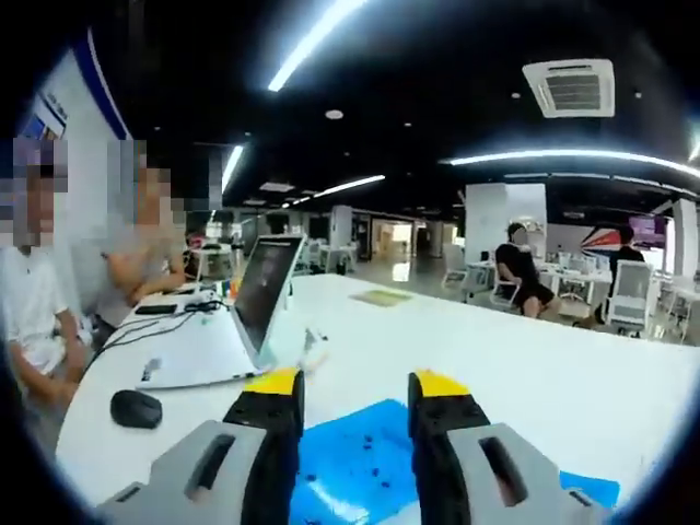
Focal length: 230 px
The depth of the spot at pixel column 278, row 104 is 2.22 m.
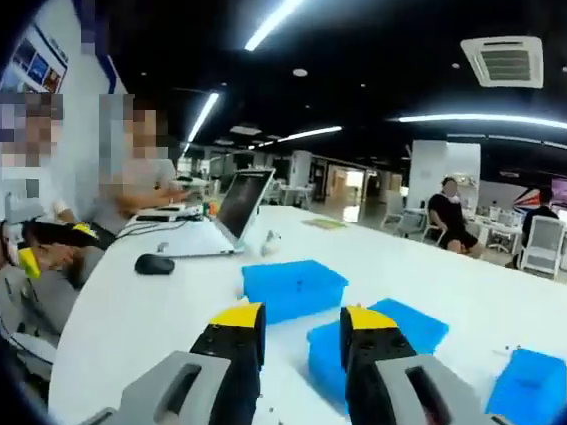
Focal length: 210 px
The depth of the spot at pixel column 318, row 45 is 1.92 m.
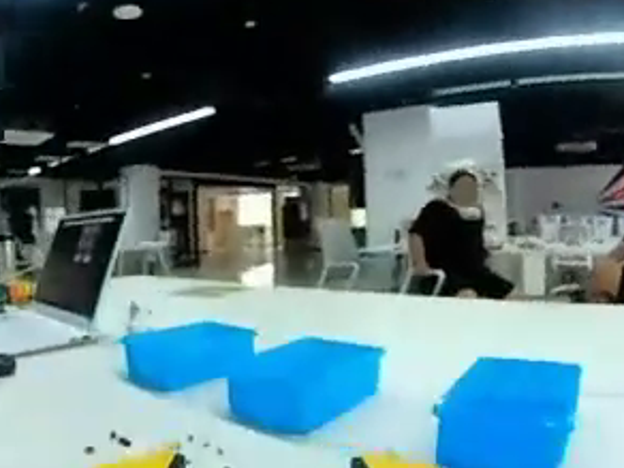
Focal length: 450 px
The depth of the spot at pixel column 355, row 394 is 0.48 m.
